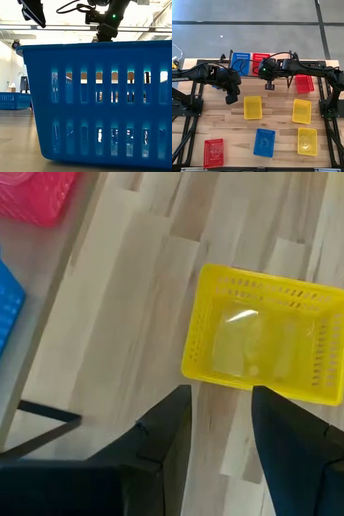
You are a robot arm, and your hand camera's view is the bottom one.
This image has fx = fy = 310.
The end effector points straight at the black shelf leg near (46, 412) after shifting 178 millimetres left and 127 millimetres down.
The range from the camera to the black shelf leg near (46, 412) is 337 millimetres.
